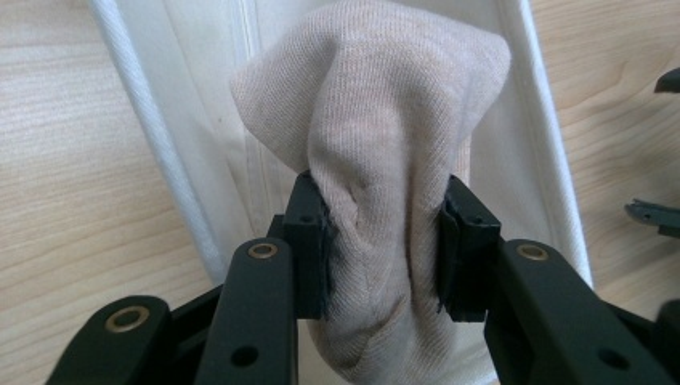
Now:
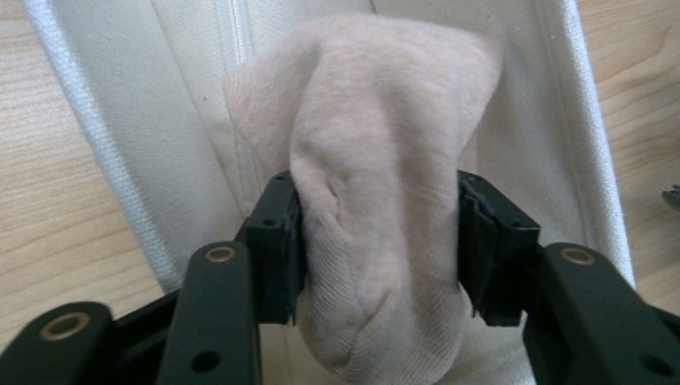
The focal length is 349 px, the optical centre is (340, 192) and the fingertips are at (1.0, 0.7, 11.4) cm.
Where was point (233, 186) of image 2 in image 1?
[244, 200]
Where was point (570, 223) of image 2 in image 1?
[540, 234]
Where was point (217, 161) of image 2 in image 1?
[231, 176]
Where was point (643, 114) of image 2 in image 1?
[606, 137]
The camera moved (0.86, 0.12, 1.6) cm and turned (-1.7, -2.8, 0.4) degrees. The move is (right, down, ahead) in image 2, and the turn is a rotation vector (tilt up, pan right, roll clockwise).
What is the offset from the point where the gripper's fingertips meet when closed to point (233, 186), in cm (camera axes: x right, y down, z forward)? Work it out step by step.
In image 1: (244, 200)
Lens distortion: small
Corrected for the turn = (244, 200) rotated by (1.7, 2.8, -0.4) degrees = (262, 190)
Parallax in x = 262 − 233 = 29 px
Pixels from centre = 262 − 340 = -78 px
Depth = (focal length × move right − pixels from centre × move ahead) / parallax = (349 × 0.86 − (-78) × 1.6) / 29 = (300.14 − (-124.8)) / 29 = 424.94 / 29 = 14.7 cm
Right of the camera = (x − centre x) × depth / focal length = (233 − 340) × 14.7 / 349 = -4.5 cm
Down from the camera = (y − centre y) × depth / focal length = (186 − 192) × 14.7 / 349 = -0.3 cm
Offset = (right, down, depth) − fingertips = (-4.5, -0.3, 14.7) − (1.0, 0.7, 11.4) = (-5.5, -1.0, 3.3) cm
Would the fingertips close on that exact spot? no
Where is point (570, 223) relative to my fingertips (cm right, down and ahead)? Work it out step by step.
In image 1: (540, 234)
Lens distortion: small
Corrected for the turn = (540, 234) rotated by (1.7, 2.8, -0.4) degrees = (563, 223)
Parallax in x = 563 − 570 = -7 px, too small to triangulate
Depth by eye ≈ 9.8 cm
Right of the camera = (x − centre x) × depth / focal length = (570 − 340) × 9.8 / 349 = 6.5 cm
Down from the camera = (y − centre y) × depth / focal length = (223 − 192) × 9.8 / 349 = 0.9 cm
Offset = (right, down, depth) − fingertips = (6.5, 0.9, 9.8) − (1.0, 0.7, 11.4) = (5.5, 0.2, -1.6) cm
Would the fingertips close on that exact spot? no
